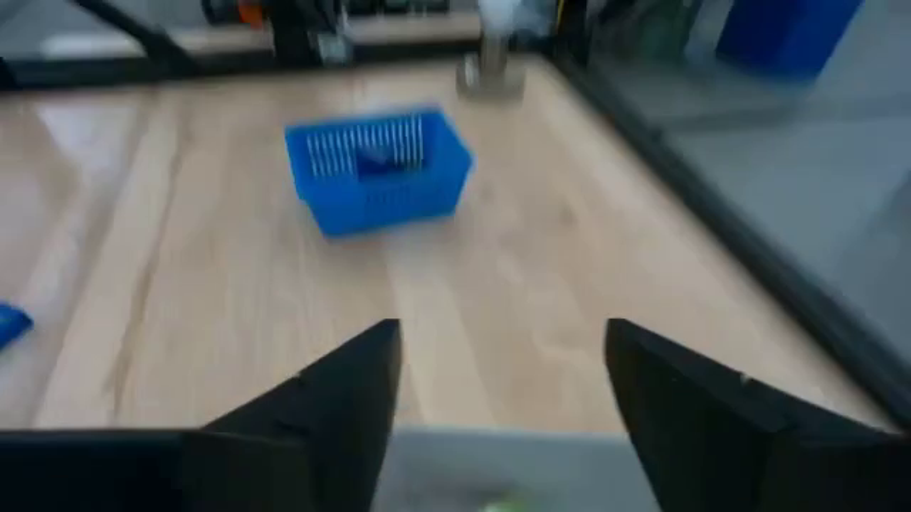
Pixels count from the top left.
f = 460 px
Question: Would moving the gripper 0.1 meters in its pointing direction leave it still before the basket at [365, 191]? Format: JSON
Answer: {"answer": true}

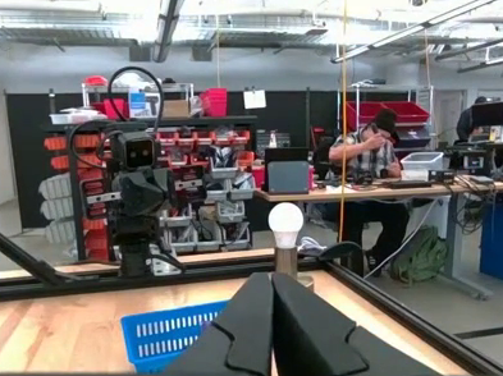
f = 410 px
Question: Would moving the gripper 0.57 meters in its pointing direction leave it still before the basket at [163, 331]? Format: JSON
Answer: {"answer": false}

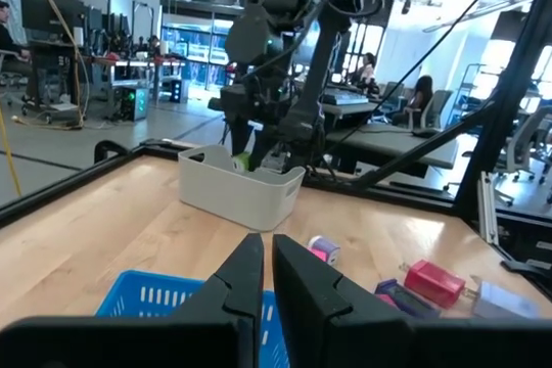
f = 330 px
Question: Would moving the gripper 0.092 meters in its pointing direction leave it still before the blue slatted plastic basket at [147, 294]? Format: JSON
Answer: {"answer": true}

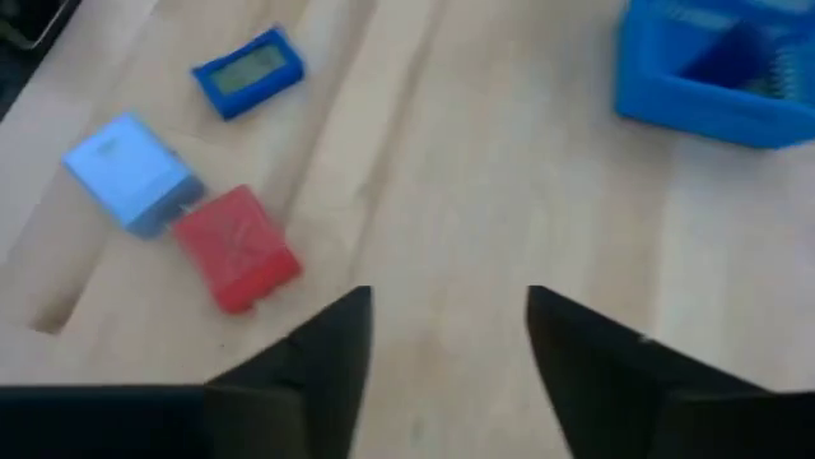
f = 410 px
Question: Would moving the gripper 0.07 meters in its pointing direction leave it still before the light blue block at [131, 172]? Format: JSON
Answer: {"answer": true}

